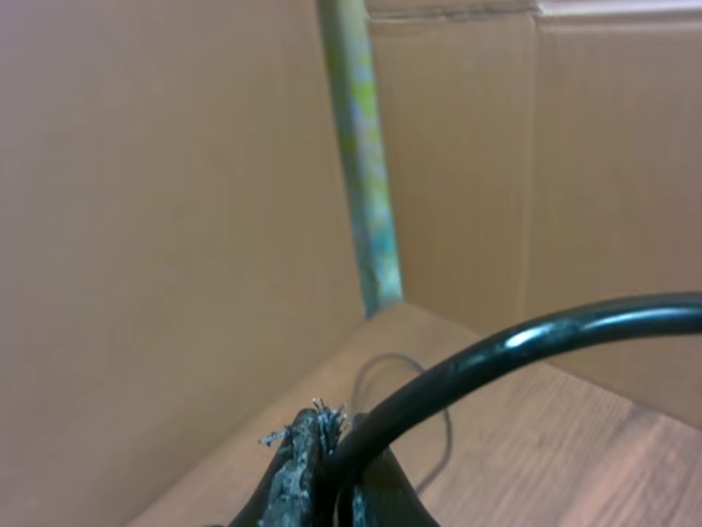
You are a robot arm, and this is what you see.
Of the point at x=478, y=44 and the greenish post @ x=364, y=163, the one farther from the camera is the greenish post @ x=364, y=163.
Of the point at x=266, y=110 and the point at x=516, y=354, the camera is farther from the point at x=266, y=110.
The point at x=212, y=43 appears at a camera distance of 46.0 cm.
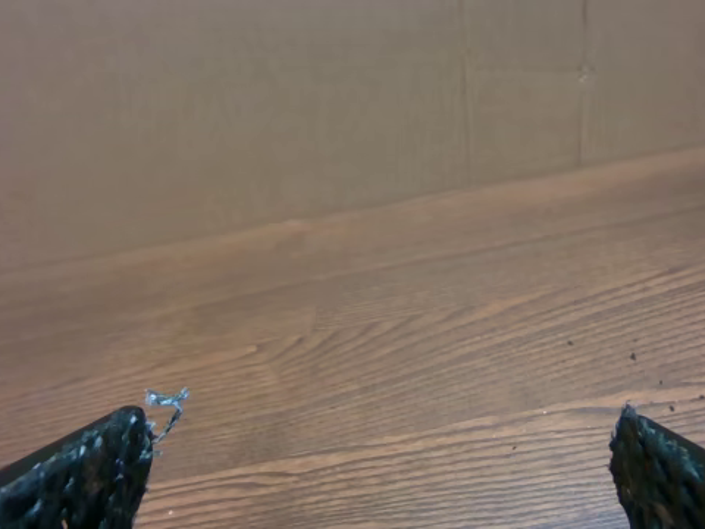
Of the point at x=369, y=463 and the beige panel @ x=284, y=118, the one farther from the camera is the beige panel @ x=284, y=118.
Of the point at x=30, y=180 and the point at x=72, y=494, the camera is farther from the point at x=30, y=180.
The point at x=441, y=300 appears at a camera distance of 40.7 cm.
